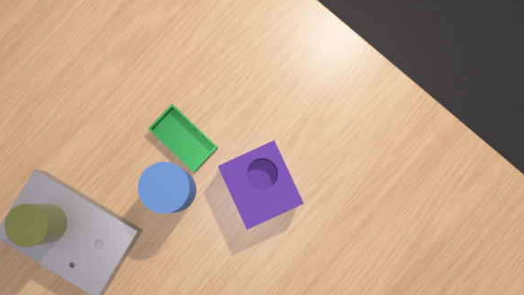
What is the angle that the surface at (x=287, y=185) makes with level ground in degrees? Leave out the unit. 0
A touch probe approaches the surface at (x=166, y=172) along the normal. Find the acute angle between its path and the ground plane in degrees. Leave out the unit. 90
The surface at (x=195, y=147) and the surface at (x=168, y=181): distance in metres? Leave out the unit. 0.101
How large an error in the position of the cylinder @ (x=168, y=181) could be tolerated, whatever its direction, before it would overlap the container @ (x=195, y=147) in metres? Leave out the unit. 0.005
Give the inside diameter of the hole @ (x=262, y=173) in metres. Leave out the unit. 0.037
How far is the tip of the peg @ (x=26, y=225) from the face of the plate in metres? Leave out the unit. 0.063
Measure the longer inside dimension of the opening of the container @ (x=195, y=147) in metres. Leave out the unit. 0.074
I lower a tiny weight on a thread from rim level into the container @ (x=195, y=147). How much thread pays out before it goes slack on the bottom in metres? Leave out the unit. 0.013
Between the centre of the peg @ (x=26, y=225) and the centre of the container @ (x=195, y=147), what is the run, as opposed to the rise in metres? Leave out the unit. 0.193
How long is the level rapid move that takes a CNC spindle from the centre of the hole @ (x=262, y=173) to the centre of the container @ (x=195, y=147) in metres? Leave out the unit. 0.109
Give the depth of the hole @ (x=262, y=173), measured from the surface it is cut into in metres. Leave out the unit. 0.020
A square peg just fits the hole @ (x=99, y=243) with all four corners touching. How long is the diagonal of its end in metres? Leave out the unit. 0.011
